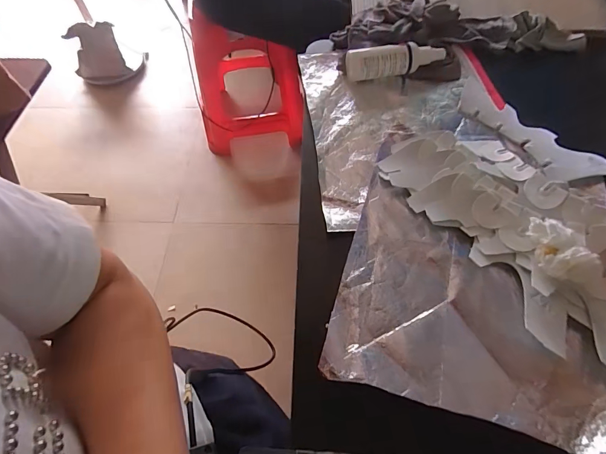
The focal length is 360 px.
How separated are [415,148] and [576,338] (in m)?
0.231

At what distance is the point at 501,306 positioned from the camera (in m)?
0.325

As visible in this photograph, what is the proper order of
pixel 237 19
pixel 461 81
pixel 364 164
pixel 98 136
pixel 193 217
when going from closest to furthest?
1. pixel 364 164
2. pixel 461 81
3. pixel 237 19
4. pixel 193 217
5. pixel 98 136

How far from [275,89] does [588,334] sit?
1454mm

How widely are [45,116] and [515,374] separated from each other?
6.169 feet

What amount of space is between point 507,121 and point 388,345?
1.030 feet

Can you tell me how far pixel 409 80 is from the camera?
0.497m

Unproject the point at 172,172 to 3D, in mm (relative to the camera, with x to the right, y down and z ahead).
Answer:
(-484, -200, 1337)

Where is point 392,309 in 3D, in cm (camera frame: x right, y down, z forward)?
(8.0, 7.4, 32.3)

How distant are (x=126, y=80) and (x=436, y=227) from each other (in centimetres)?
169.6

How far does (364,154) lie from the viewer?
424mm

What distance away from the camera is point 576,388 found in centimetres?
28.8

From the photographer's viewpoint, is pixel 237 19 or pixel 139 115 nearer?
pixel 237 19

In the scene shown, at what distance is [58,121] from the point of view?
1.528 m

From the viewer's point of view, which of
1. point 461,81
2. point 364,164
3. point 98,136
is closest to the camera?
point 364,164

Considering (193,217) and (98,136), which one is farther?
(98,136)

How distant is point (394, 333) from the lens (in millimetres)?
311

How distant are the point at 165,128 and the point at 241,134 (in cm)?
33.5

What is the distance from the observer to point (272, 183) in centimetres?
129.4

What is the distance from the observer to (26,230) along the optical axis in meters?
0.206

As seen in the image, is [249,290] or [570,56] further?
[249,290]

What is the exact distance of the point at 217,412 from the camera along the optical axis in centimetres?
38.9

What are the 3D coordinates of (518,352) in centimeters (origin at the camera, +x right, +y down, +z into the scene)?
(18.2, 10.6, 30.4)
